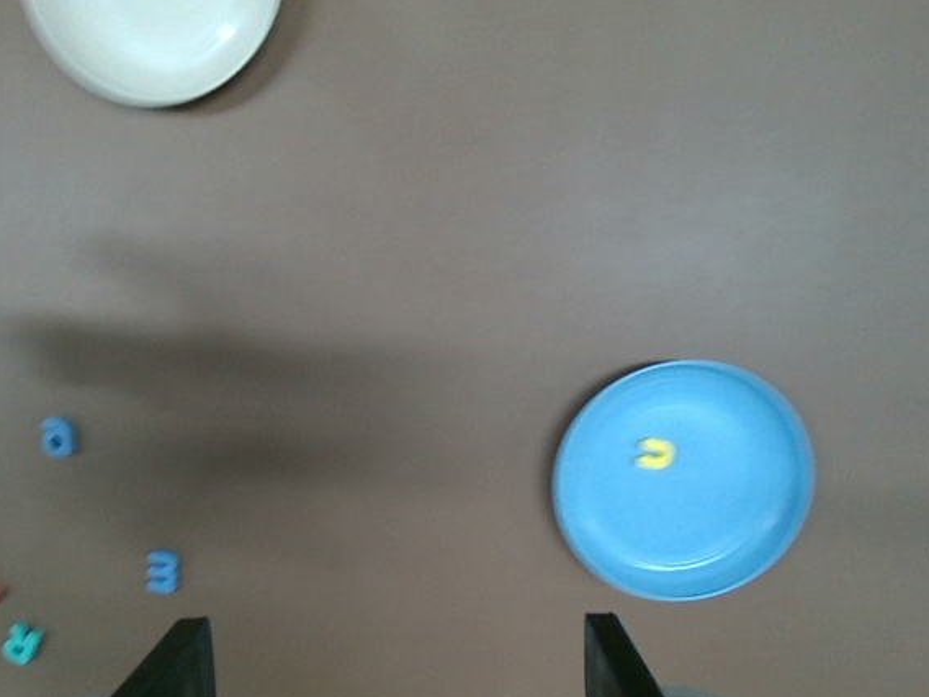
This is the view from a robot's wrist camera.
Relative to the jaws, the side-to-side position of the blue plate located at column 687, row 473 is 21.5 cm to the right.
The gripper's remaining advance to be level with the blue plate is 34.7 cm.
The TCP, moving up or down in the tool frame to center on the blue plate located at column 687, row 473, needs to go 4.6 cm down.
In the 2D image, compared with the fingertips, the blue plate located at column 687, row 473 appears higher.
